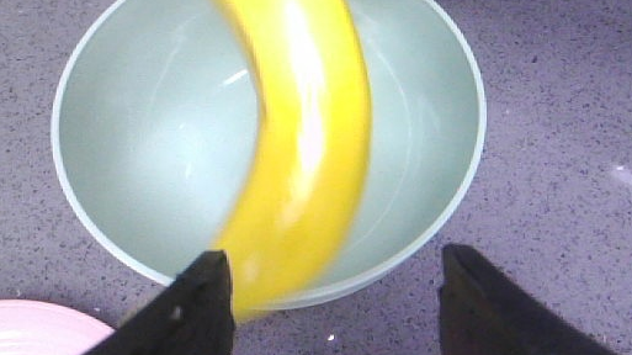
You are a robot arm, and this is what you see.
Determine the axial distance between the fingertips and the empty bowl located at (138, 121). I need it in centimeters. 20.6 cm.
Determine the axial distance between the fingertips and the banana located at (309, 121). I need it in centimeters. 6.1 cm.
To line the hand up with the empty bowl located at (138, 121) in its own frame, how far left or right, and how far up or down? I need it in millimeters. Left: 99 mm / down: 27 mm.
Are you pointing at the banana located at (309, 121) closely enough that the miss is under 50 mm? Yes.
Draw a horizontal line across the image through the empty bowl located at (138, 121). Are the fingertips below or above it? Below.
